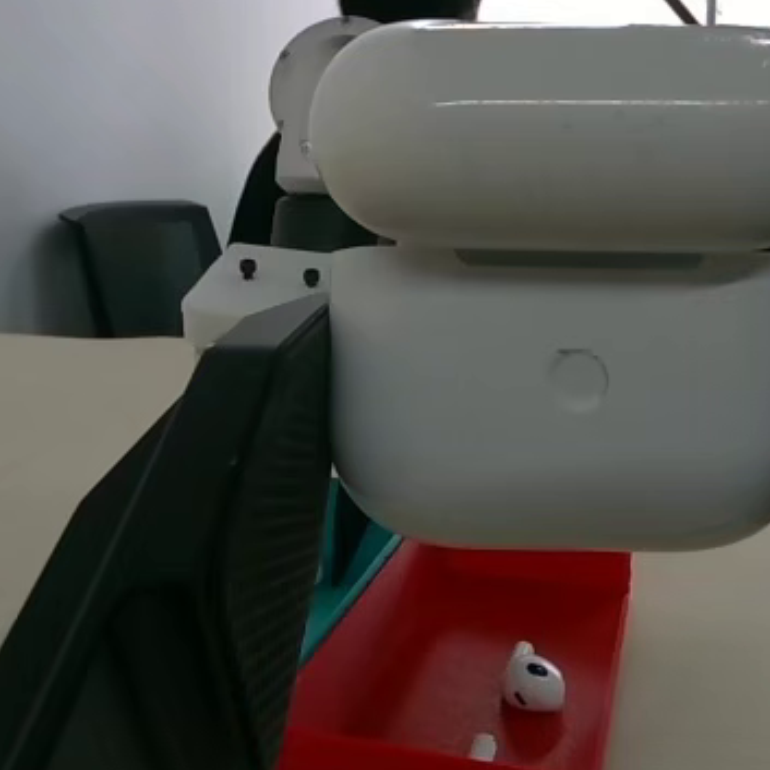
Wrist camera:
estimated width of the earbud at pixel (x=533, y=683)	2.1 centimeters
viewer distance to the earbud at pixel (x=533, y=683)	29.6 centimeters
